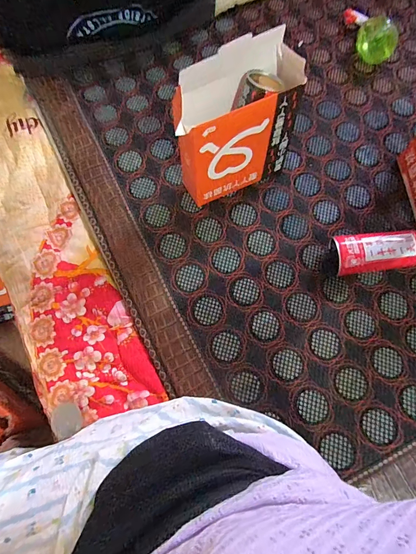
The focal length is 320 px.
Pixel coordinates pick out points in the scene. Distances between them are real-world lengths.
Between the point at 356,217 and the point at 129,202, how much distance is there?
45.7 centimetres

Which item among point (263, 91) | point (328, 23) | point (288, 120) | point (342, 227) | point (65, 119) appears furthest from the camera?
point (328, 23)

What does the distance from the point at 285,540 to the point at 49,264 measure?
0.565 metres

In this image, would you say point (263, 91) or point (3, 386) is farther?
point (3, 386)

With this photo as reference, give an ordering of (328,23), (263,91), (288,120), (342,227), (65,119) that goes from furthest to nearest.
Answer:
1. (328,23)
2. (65,119)
3. (342,227)
4. (288,120)
5. (263,91)

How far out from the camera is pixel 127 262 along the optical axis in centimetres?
60.8

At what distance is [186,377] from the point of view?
0.550m

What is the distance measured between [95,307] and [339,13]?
93.3 cm

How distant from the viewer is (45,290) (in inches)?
23.50

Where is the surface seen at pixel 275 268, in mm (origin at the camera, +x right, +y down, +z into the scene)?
(129, -15, 613)

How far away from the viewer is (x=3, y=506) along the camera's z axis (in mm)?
402

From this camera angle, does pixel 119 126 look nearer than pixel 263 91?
No

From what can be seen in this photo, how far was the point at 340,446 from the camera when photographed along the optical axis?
50.3cm

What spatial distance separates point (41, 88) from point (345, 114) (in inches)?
27.56

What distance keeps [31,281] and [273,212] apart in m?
0.486

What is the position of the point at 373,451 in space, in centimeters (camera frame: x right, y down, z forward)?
(25.8, 27.4, 50.2)

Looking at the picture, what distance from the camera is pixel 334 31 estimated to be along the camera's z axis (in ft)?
2.664

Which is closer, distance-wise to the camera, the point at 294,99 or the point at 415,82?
the point at 294,99

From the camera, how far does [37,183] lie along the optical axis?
680mm

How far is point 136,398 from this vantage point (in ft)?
1.791

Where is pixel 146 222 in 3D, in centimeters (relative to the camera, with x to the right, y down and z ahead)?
(-12.2, -10.7, 63.4)

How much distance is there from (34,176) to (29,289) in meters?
0.259

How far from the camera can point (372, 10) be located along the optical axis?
83.7cm
